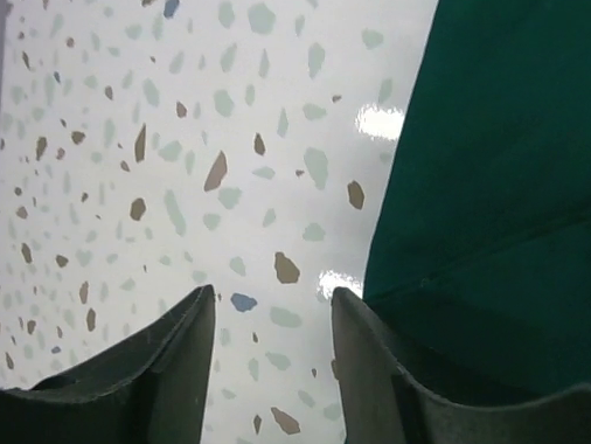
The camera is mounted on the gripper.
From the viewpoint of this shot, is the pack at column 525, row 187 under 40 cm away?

yes

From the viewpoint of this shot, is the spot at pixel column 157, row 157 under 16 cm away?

no

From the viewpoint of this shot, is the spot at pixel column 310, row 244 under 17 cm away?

no

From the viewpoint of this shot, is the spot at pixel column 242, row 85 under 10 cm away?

no

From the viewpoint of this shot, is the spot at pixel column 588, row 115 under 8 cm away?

no

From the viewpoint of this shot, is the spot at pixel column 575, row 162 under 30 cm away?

yes

